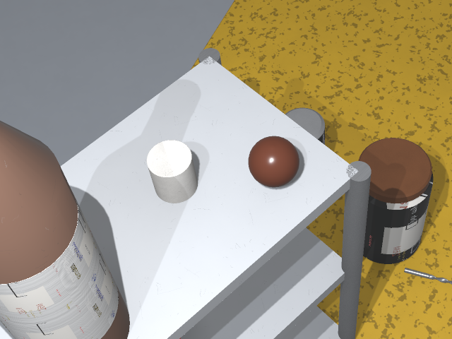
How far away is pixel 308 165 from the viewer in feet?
2.085

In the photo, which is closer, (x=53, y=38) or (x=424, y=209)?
(x=424, y=209)

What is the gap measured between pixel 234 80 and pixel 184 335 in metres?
0.241

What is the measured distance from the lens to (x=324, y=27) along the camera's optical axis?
1183 millimetres

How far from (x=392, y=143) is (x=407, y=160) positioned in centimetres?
2.8

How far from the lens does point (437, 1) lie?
3.910ft

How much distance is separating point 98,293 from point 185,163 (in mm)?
142

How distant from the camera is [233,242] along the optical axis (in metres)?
0.603

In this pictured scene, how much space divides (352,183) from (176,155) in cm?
14.1

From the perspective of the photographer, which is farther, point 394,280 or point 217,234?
point 394,280

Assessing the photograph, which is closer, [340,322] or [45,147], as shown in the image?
[45,147]

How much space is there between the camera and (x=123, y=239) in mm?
613

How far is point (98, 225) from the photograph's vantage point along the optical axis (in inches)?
24.52

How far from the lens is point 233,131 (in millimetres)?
662

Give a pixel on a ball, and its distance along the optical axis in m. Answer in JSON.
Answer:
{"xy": [273, 161], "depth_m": 0.597}

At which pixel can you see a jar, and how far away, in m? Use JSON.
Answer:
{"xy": [395, 199], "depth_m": 0.837}

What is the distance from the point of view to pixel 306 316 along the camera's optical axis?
91.2 centimetres

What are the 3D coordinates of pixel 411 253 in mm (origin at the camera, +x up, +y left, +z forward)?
(-101, -221, 948)

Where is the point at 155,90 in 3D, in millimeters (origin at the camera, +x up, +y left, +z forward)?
(224, 200, 2266)
